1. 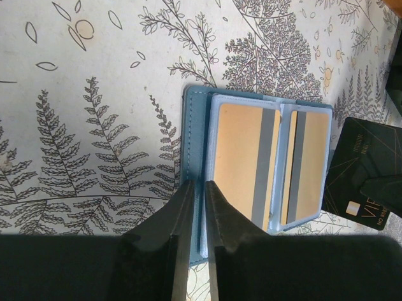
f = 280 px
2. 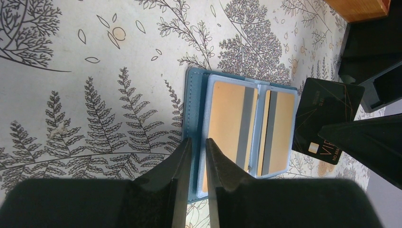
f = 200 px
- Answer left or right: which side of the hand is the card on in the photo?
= right
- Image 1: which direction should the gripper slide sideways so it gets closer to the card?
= right
